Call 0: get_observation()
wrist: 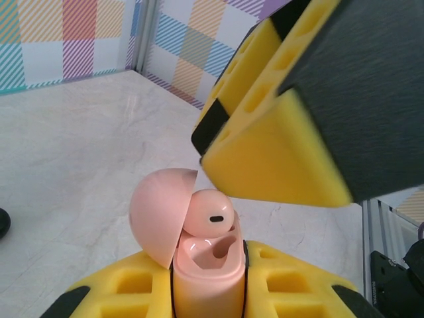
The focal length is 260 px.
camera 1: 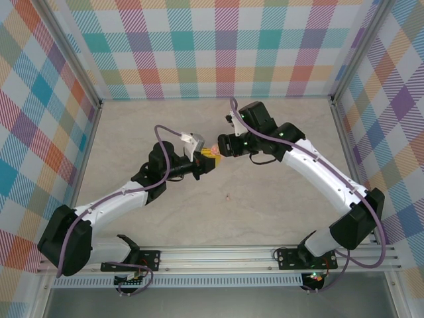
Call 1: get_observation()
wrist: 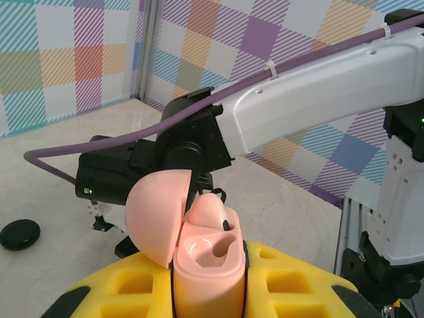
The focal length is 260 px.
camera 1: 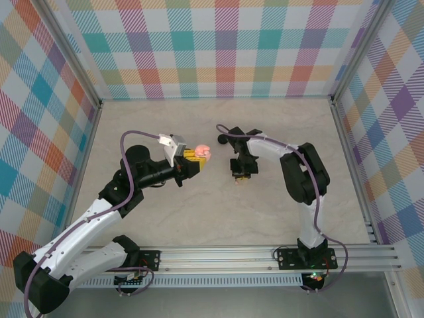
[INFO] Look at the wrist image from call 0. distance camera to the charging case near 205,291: 62 mm
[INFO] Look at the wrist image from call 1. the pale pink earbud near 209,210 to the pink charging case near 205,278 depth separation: 23 mm
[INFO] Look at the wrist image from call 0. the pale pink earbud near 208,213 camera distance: 71 mm
